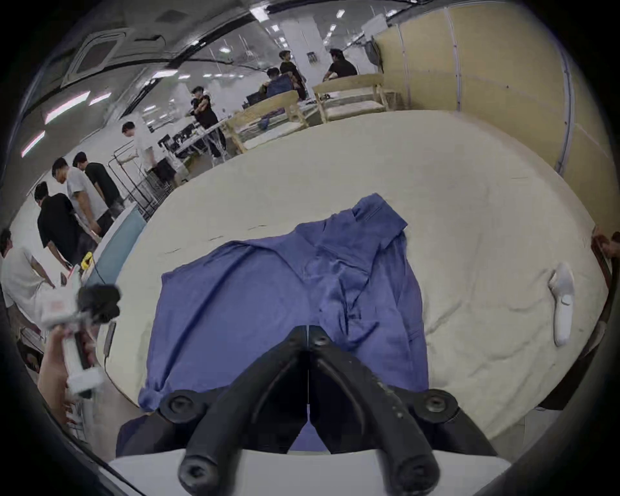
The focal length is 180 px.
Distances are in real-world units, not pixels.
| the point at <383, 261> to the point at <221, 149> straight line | 2110 mm |
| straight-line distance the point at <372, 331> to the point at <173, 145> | 7355 mm |
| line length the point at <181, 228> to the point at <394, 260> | 675 mm |
